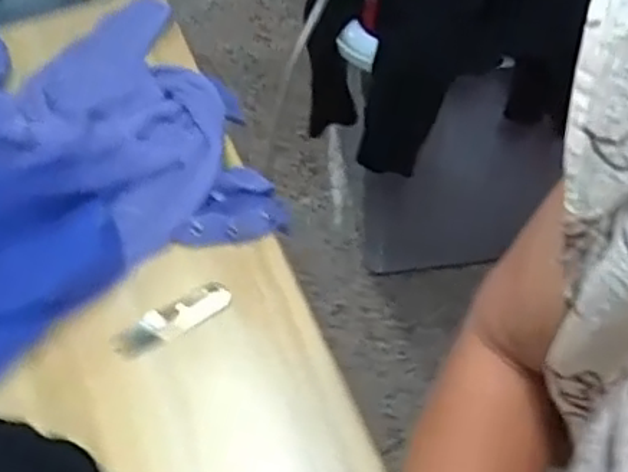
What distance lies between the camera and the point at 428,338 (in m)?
1.407

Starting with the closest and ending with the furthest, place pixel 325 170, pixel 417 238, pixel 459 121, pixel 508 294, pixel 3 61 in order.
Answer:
pixel 508 294 < pixel 3 61 < pixel 459 121 < pixel 417 238 < pixel 325 170

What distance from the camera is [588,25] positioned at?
273 mm

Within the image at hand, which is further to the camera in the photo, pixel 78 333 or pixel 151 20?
pixel 151 20

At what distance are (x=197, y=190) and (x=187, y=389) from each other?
18.0 cm

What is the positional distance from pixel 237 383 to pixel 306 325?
0.252 feet

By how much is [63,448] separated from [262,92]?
1.294 meters

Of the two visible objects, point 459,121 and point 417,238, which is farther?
point 417,238

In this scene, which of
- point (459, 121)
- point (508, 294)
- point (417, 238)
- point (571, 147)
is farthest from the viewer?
point (417, 238)

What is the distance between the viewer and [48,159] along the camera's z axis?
701mm

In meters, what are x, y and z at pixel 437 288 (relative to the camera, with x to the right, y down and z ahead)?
(0.228, 0.097, 1.473)

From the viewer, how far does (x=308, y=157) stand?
5.541ft

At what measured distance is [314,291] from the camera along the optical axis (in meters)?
1.499

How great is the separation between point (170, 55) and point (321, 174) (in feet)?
2.808

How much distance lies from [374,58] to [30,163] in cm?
42.2

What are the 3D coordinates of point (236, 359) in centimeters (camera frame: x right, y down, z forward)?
(-6.5, 10.4, 68.3)

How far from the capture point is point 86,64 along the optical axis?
78.9cm

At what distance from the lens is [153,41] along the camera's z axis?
2.737 feet

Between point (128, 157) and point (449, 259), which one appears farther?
point (449, 259)

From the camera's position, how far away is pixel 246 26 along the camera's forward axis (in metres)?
1.819

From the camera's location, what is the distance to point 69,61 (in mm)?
785

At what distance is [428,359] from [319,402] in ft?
2.459

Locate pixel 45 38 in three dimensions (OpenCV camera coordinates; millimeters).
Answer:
(-284, -209, 865)
